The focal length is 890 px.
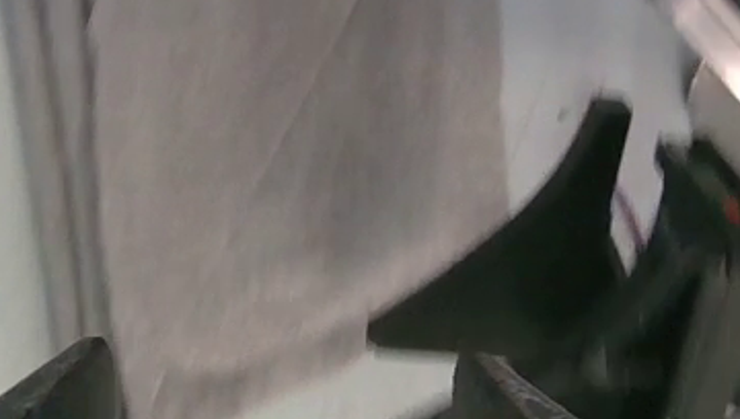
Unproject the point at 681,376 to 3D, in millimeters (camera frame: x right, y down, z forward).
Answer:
(74, 40, 217)

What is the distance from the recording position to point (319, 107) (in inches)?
13.26

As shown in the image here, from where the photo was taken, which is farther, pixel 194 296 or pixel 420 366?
pixel 420 366

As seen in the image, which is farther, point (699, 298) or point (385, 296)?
point (385, 296)

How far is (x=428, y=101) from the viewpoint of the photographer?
0.391 metres

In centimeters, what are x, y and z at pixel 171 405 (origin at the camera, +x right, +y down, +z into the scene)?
(-6.8, 6.7, 29.5)

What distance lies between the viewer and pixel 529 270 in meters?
0.319

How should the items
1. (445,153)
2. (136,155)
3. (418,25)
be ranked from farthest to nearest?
(445,153) > (418,25) > (136,155)

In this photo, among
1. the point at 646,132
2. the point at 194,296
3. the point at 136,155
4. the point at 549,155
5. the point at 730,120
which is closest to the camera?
the point at 730,120

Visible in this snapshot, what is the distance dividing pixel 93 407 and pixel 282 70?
0.207 m

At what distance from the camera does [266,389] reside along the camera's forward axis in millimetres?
330

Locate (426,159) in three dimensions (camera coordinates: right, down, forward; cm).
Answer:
(2.4, -2.2, 39.5)

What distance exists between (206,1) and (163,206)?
0.069 meters

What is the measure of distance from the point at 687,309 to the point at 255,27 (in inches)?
6.77

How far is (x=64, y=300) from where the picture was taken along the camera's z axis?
25.9cm

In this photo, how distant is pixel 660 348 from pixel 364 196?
0.165 metres

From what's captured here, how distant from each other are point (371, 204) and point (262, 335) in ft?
0.247

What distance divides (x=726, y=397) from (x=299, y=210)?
0.537ft

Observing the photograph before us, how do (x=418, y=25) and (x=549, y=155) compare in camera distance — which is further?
(x=549, y=155)

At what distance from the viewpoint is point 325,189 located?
344 millimetres

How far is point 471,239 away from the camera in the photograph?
42.9 centimetres

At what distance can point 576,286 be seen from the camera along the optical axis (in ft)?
1.051

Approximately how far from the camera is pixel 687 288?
0.693 ft
